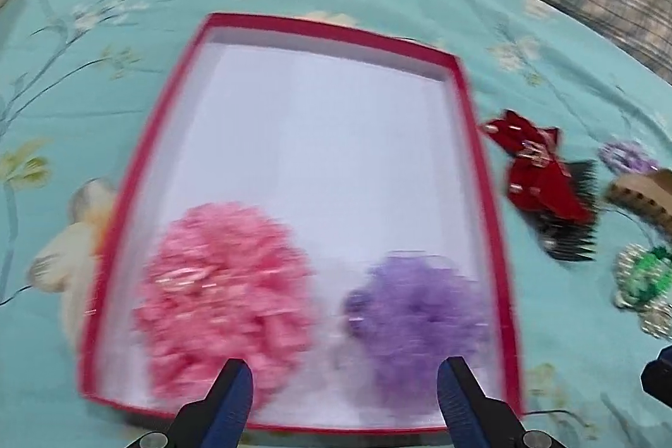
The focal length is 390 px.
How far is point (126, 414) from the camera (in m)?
0.160
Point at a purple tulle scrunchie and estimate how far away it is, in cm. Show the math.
Location: (418, 326)
Opposite edges: (374, 370), (457, 270)
Size in pixels = sqrt((457 - 374)^2 + (370 - 270)^2) = 130 px
Real size: about 6.9 cm
Depth = focal length * real size / size in pixels = 390 * 6.9 / 130 = 20.7 cm
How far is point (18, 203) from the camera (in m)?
0.189
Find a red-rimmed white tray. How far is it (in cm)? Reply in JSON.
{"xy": [472, 130], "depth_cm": 27.2}
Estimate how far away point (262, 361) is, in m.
0.166
